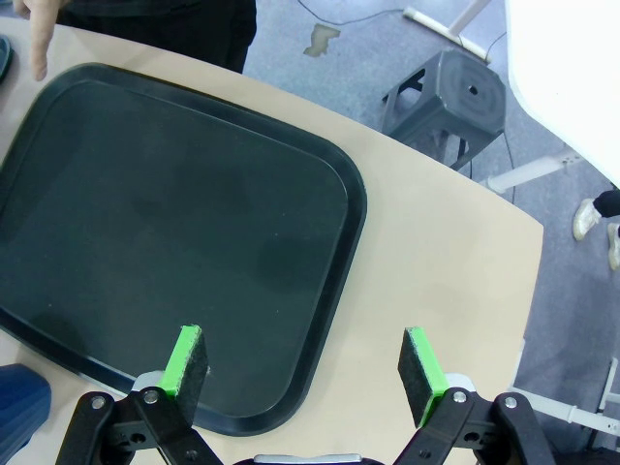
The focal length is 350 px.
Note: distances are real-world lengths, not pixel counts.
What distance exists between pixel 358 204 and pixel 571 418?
3.834ft

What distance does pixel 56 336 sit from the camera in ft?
0.798

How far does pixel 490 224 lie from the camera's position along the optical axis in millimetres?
345

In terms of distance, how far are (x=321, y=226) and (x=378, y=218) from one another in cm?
5.6

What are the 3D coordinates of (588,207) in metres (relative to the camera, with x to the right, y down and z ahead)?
(1.408, -0.167, 1.370)

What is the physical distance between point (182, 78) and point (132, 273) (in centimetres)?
18.6

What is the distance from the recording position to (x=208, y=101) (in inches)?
11.24

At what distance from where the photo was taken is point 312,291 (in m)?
0.294

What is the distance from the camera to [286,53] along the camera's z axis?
1.209 metres

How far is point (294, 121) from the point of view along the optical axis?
1.018 ft

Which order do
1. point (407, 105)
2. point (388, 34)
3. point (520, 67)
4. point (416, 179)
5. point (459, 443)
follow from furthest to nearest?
point (388, 34), point (407, 105), point (520, 67), point (416, 179), point (459, 443)

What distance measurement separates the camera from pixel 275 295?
11.32 inches

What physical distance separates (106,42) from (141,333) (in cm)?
29.7

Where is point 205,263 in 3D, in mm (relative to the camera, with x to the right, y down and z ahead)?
(-86, 19, 279)

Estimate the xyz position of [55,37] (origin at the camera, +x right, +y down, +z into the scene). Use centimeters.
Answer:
(-28.8, -23.0, 26.8)

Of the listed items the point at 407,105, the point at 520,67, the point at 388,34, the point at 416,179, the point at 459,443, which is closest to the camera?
the point at 459,443

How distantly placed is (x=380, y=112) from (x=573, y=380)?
1578 mm

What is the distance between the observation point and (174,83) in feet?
0.921

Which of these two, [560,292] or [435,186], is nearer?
[435,186]

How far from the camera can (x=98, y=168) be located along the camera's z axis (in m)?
0.267

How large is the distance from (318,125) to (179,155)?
129mm

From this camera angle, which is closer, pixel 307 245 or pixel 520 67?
pixel 307 245

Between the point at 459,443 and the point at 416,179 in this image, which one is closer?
the point at 459,443
